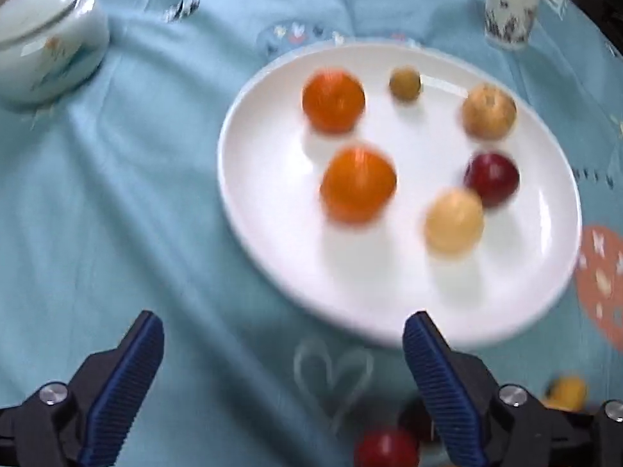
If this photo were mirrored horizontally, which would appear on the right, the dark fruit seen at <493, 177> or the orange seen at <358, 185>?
The orange

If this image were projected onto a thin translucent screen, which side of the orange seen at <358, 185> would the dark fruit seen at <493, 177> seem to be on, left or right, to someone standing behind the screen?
Left

